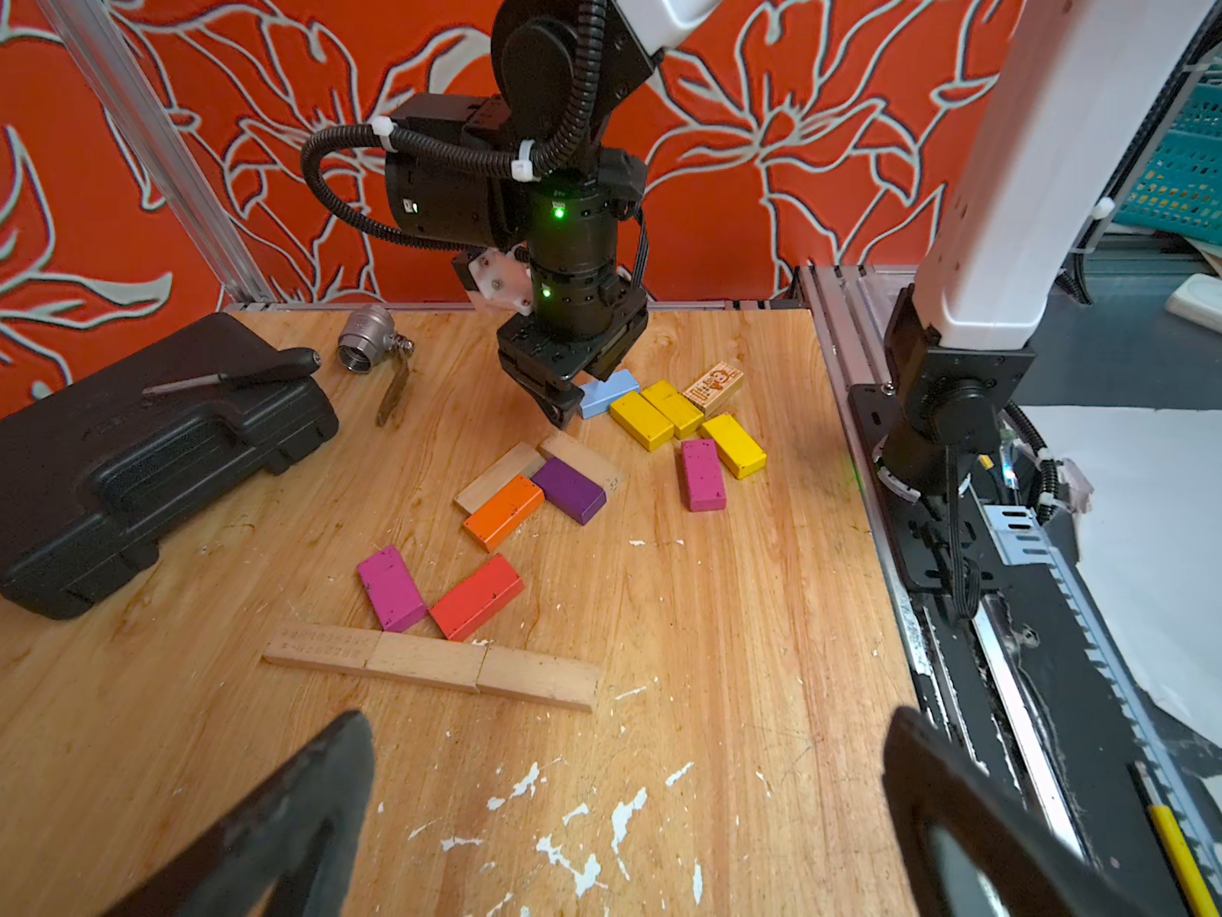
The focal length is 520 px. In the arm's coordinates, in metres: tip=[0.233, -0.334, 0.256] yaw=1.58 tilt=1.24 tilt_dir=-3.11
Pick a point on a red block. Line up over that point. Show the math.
Red block: at (476, 596)
Where the gripper would land: (662, 889)
Error right in the picture ≈ -0.124 m
Error up in the picture ≈ 0.151 m
Picture right, in the arm's axes = (cos(yaw), sin(yaw)) = (cos(1.58), sin(1.58)) = (-0.009, 1.000)
Picture up, in the arm's axes = (-sin(yaw), cos(yaw)) = (-1.000, -0.009)
Move = error right × picture right + error up × picture up = -0.124 × (-0.009, 1.000) + 0.151 × (-1.000, -0.009) = (-0.150, -0.125) m
Target = tip + move = (0.233, -0.334) + (-0.150, -0.125) = (0.083, -0.459) m
Distance to move = √((-0.150)² + (-0.125)²) = 0.195 m
Lined up to begin with (within 0.02 m)? 0.195 ≥ 0.02, so no
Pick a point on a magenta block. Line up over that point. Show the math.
Magenta block: at (392, 588)
Where the gripper would land: (662, 889)
Error right in the picture ≈ -0.188 m
Error up in the picture ≈ 0.159 m
Picture right, in the arm's axes = (cos(yaw), sin(yaw)) = (cos(1.58), sin(1.58)) = (-0.009, 1.000)
Picture up, in the arm's axes = (-sin(yaw), cos(yaw)) = (-1.000, -0.009)
Move = error right × picture right + error up × picture up = -0.188 × (-0.009, 1.000) + 0.159 × (-1.000, -0.009) = (-0.157, -0.189) m
Target = tip + move = (0.233, -0.334) + (-0.157, -0.189) = (0.076, -0.523) m
Distance to move = √((-0.157)² + (-0.189)²) = 0.246 m
Lined up to begin with (within 0.02 m)? 0.246 ≥ 0.02, so no
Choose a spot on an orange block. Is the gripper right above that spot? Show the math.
Orange block: at (503, 512)
Where the gripper would land: (662, 889)
Error right in the picture ≈ -0.116 m
Error up in the picture ≈ 0.220 m
Picture right, in the arm's axes = (cos(yaw), sin(yaw)) = (cos(1.58), sin(1.58)) = (-0.009, 1.000)
Picture up, in the arm's axes = (-sin(yaw), cos(yaw)) = (-1.000, -0.009)
Move = error right × picture right + error up × picture up = -0.116 × (-0.009, 1.000) + 0.220 × (-1.000, -0.009) = (-0.219, -0.118) m
Target = tip + move = (0.233, -0.334) + (-0.219, -0.118) = (0.014, -0.452) m
Distance to move = √((-0.219)² + (-0.118)²) = 0.249 m
Lined up (within 0.02 m)? 0.249 ≥ 0.02, so no
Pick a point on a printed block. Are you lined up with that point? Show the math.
Printed block: at (713, 386)
Where the gripper would land: (662, 889)
Error right in the picture ≈ 0.066 m
Error up in the picture ≈ 0.346 m
Picture right, in the arm's axes = (cos(yaw), sin(yaw)) = (cos(1.58), sin(1.58)) = (-0.009, 1.000)
Picture up, in the arm's axes = (-sin(yaw), cos(yaw)) = (-1.000, -0.009)
Move = error right × picture right + error up × picture up = 0.066 × (-0.009, 1.000) + 0.346 × (-1.000, -0.009) = (-0.347, 0.063) m
Target = tip + move = (0.233, -0.334) + (-0.347, 0.063) = (-0.114, -0.271) m
Distance to move = √((-0.347)² + 0.063²) = 0.353 m
Lined up (within 0.02 m)? 0.353 ≥ 0.02, so no
